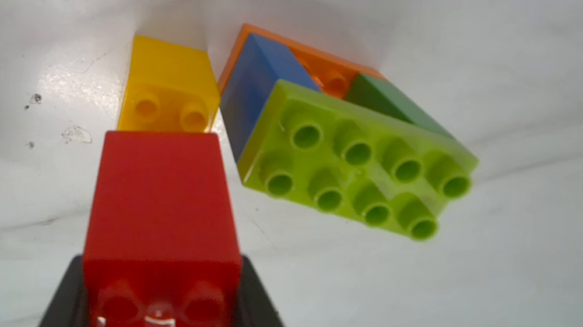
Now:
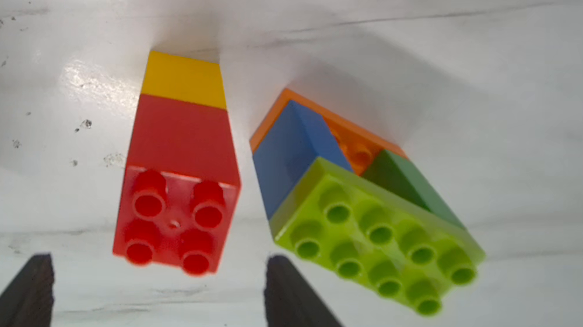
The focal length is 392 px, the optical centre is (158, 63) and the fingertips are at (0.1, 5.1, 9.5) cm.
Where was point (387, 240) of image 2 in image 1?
[366, 159]
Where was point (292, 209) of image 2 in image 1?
[258, 142]
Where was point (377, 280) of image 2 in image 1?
[362, 208]
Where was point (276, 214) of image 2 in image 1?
[242, 154]
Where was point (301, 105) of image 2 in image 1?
[262, 37]
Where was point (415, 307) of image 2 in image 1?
[409, 232]
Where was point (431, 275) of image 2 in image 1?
[422, 193]
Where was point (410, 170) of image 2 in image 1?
[390, 90]
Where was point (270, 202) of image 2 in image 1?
[237, 143]
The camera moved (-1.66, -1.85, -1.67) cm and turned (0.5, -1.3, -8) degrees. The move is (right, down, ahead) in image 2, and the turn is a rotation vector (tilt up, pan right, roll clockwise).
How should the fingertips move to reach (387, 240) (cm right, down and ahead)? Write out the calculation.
In image 1: (366, 159)
Lens distortion: small, but non-square pixels can throw off triangulation
Estimated depth ≈ 12.5 cm
Right of the camera ≈ 7.3 cm
Down from the camera ≈ 5.3 cm
From the fingertips = (right, down, depth) − fingertips = (7.3, 5.3, 12.5) − (0.1, 5.1, 9.5) = (7.2, 0.2, 3.0) cm
Would the fingertips close on that exact spot? no
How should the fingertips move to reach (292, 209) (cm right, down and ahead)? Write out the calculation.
In image 1: (258, 142)
Lens distortion: small, but non-square pixels can throw off triangulation
Estimated depth ≈ 13.1 cm
Right of the camera ≈ 4.5 cm
Down from the camera ≈ 4.6 cm
From the fingertips = (right, down, depth) − fingertips = (4.5, 4.6, 13.1) − (0.1, 5.1, 9.5) = (4.4, -0.5, 3.6) cm
Would the fingertips close on that exact spot? no
